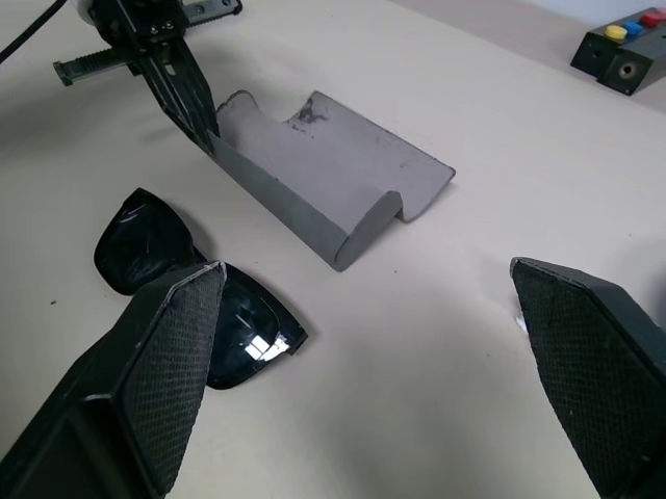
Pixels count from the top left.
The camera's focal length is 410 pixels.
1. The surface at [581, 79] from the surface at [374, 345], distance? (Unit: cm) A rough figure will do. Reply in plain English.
The straight-line distance between the surface at [581, 79] and the surface at [374, 345] is 41 cm.
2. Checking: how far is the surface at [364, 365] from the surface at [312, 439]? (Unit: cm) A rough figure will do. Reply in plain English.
Between the surface at [364, 365] and the surface at [312, 439], the distance is 4 cm.
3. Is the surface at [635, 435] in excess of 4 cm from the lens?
Yes
